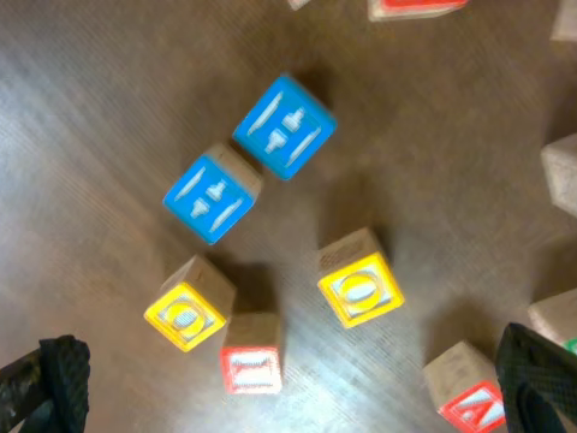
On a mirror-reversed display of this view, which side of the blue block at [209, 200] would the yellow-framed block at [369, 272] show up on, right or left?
left
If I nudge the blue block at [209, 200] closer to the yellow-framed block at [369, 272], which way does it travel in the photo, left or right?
right
